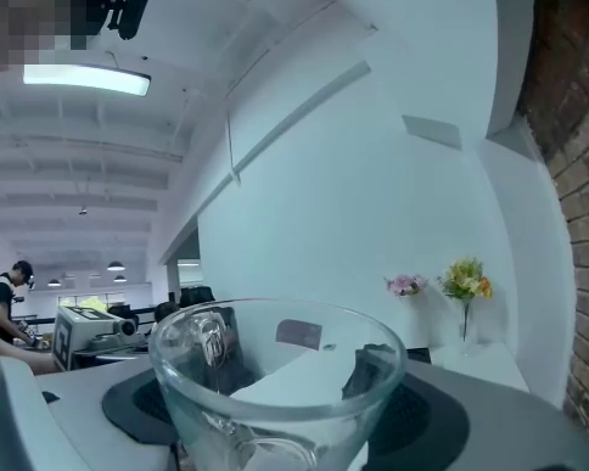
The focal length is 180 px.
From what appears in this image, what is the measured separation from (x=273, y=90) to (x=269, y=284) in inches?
56.40

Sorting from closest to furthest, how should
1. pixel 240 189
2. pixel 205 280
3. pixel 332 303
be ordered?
pixel 332 303, pixel 240 189, pixel 205 280

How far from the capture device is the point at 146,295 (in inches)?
165.84

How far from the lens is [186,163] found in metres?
2.429

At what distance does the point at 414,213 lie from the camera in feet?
2.211

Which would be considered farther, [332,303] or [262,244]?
[262,244]

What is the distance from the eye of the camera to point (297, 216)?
1.074m

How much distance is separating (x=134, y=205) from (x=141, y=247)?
1.602 meters

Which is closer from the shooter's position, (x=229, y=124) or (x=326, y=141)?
(x=326, y=141)

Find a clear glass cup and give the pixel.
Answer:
(279, 419)

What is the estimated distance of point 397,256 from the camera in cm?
70.5

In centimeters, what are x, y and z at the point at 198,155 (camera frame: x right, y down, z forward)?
(-119.3, -105.4, 209.8)

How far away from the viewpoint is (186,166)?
95.63 inches

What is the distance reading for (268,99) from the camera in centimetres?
124.8

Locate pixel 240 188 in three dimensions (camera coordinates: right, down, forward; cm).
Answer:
(-45.2, -40.9, 150.4)

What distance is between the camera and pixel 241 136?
1.448 meters

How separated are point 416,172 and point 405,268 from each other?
0.390 metres

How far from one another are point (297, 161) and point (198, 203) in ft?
4.639
